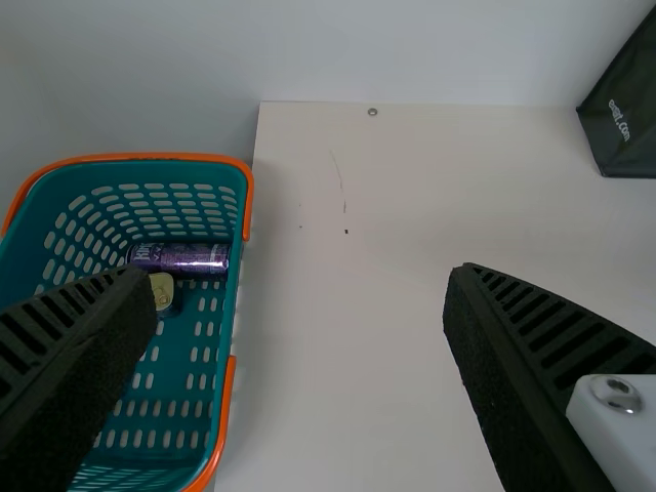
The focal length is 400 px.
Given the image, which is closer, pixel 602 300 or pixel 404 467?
pixel 404 467

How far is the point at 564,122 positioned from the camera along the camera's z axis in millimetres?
585

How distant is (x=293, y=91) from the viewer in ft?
1.916

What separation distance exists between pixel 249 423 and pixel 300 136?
375mm

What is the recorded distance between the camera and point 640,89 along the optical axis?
482 mm

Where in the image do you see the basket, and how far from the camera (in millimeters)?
(230, 296), 399 millimeters

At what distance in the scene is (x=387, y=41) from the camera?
512 mm

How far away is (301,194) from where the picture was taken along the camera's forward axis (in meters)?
0.527

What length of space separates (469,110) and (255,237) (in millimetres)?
369

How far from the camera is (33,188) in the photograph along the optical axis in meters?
0.463

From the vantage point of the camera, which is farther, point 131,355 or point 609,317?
point 609,317

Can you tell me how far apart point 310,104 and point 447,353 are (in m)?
0.398

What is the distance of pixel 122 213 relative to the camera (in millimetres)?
578

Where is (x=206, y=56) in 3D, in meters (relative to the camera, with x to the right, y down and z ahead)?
(-0.163, -0.245, 0.534)

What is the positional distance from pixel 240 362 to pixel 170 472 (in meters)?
0.167

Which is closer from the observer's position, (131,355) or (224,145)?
(131,355)

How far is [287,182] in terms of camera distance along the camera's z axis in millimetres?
535

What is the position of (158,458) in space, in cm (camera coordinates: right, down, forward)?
(-21.6, 27.9, 50.4)
